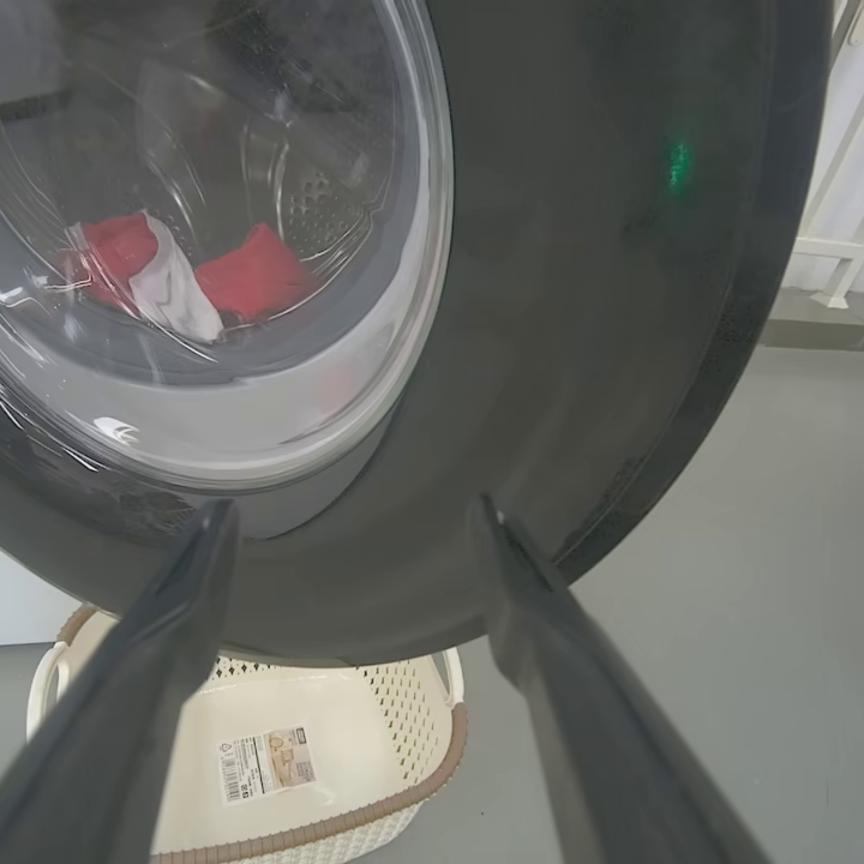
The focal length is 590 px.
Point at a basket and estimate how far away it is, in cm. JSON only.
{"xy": [377, 715], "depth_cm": 53.7}
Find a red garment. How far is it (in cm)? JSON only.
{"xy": [253, 280], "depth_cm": 45.8}
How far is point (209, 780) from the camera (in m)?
0.488
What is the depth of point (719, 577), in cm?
71.8
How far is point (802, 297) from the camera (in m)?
1.337
